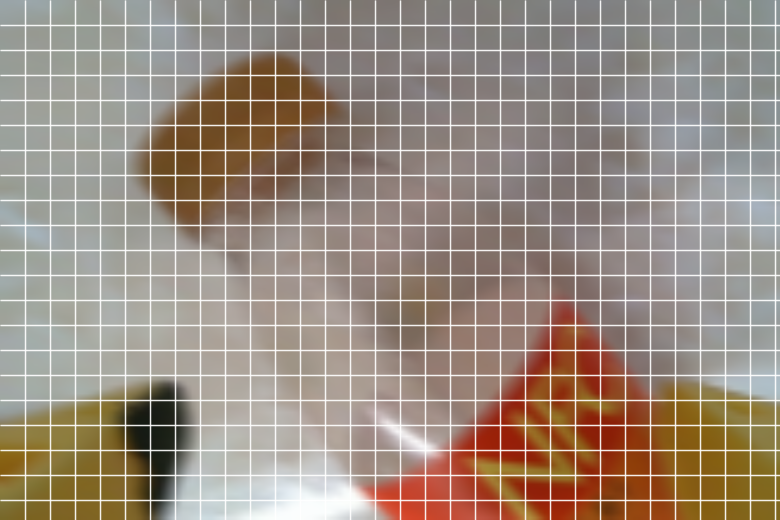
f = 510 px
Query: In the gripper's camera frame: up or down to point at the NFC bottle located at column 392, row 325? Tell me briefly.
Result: Looks like up.
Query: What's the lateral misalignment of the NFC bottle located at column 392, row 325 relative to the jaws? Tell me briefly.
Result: About 5 millimetres left.
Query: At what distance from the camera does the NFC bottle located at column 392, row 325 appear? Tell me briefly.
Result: Looks like 88 millimetres.
